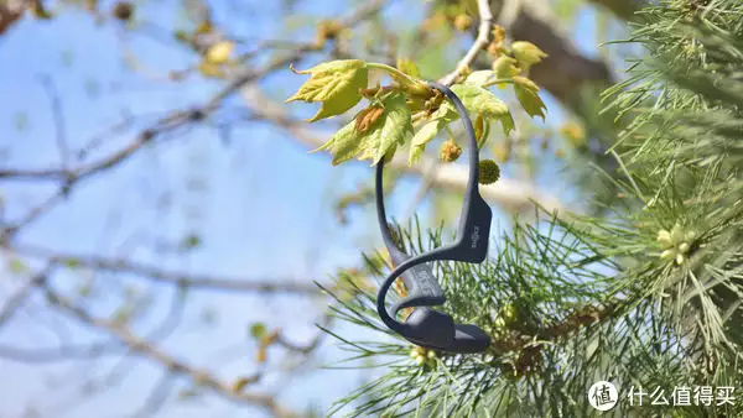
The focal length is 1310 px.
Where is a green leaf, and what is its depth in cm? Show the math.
Pixel: (373, 136)
Opposite edges: (312, 151), (409, 113)
Span in pixels = sqrt((409 - 312)^2 + (151 - 113)^2) = 104 px
Real span ≈ 4.6 cm
Distance from the camera = focal length * real span / span in pixels = 1310 * 4.6 / 104 = 57.9 cm
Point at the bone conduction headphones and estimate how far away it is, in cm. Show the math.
Pixel: (422, 275)
Opposite edges: (425, 346), (455, 94)
Span in pixels = sqrt((455 - 425)^2 + (346 - 94)^2) = 254 px
Real span ≈ 11.3 cm
Distance from the camera = focal length * real span / span in pixels = 1310 * 11.3 / 254 = 58.3 cm
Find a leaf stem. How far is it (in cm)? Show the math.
Pixel: (393, 72)
Opposite edges: (367, 63), (417, 82)
Span in pixels = sqrt((417 - 367)^2 + (82 - 63)^2) = 53 px
Real span ≈ 2.5 cm
Distance from the camera = focal length * real span / span in pixels = 1310 * 2.5 / 53 = 61.8 cm
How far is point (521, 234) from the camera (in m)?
0.716
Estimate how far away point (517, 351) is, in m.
0.685
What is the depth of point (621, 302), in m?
0.692
